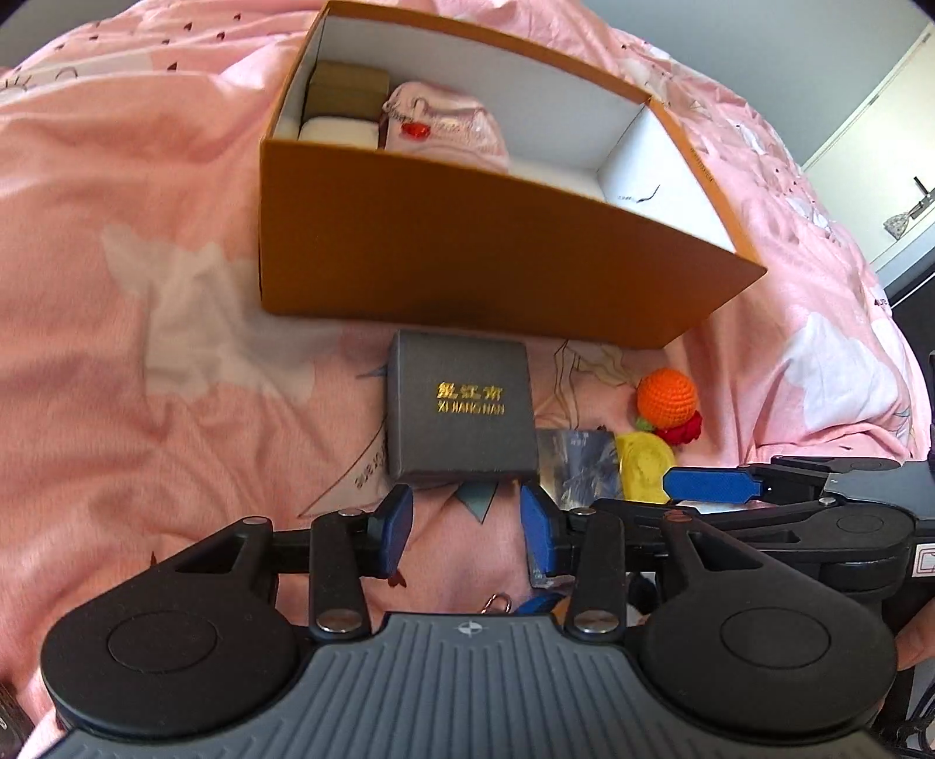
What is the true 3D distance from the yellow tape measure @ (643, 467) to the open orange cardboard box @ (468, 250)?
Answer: 17.1 cm
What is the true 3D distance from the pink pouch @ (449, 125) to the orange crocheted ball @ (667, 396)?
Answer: 24.1 cm
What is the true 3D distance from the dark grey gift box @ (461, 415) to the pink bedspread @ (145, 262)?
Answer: 18.8 cm
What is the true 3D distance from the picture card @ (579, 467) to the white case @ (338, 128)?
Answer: 28.3 cm
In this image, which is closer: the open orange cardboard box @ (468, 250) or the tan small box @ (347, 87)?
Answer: the open orange cardboard box
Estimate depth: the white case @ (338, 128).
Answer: 26.5 cm
